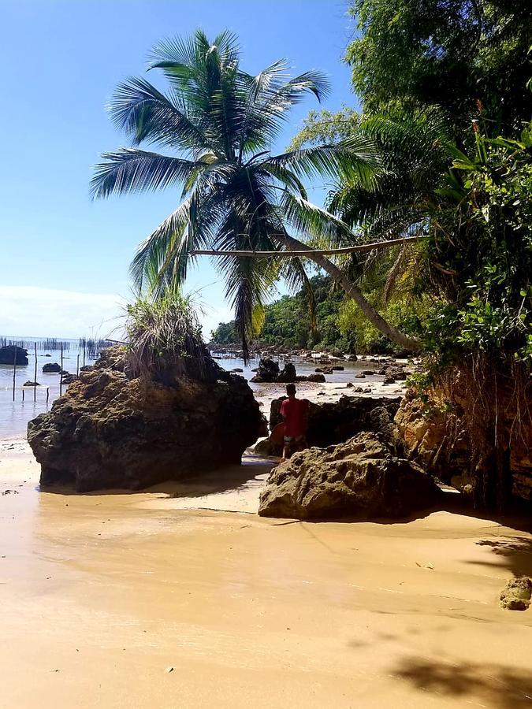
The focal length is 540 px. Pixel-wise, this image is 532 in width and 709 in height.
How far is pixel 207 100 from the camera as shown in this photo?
460 inches

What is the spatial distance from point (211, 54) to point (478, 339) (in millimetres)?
9923

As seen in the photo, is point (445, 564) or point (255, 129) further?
point (255, 129)

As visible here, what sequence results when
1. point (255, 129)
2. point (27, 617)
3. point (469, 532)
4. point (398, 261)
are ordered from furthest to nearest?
point (255, 129) > point (398, 261) > point (469, 532) > point (27, 617)

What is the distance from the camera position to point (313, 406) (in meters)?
10.7

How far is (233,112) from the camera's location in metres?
11.6

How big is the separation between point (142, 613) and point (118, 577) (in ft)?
2.79

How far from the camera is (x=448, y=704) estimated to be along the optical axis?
2520 mm

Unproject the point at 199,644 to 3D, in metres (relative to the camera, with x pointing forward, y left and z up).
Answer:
(3.12, 0.38, -1.69)

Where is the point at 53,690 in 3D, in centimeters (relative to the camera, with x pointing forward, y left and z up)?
(260, 103, -163)

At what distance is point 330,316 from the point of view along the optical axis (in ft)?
152

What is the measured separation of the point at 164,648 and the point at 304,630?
860 mm

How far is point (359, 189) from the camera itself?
465 inches

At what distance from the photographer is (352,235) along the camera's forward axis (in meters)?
10.8

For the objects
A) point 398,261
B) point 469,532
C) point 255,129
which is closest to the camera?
point 469,532

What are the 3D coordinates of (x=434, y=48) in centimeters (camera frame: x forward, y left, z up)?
(994, -312, 567)

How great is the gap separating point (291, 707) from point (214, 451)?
704 cm

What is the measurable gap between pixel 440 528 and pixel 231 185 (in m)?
8.13

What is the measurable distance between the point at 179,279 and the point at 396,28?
231 inches

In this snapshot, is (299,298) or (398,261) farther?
(299,298)

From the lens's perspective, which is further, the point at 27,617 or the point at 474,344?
the point at 474,344

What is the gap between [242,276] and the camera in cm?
1154

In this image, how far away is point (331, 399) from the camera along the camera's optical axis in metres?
17.7
